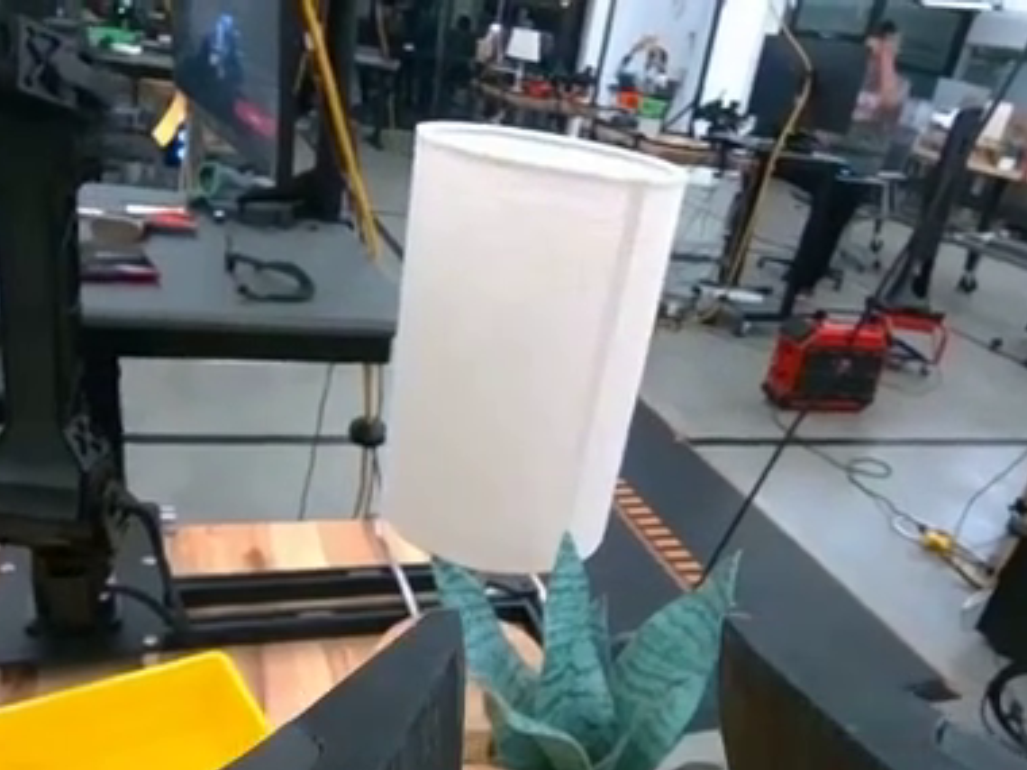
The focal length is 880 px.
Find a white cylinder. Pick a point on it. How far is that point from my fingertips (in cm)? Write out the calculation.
Where the fingertips would meet: pixel (602, 643), depth ≈ 10.9 cm
White cylinder: pixel (544, 212), depth ≈ 45.0 cm
Forward = object depth - fingertip depth = 45.0 - 10.9 = 34.1 cm
Right of the fingertips ≈ 0.4 cm
Down from the fingertips ≈ -16.3 cm
Distance = sqrt(forward^2 + right^2 + down^2) = sqrt(34.1^2 + 0.4^2 + (-16.3)^2) = 37.8 cm
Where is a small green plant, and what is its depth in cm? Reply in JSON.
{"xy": [587, 714], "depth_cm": 46.5}
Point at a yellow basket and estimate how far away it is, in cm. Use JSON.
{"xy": [95, 752], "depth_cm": 56.3}
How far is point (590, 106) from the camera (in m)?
4.86
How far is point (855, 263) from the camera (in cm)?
499.7
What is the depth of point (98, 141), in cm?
51.4
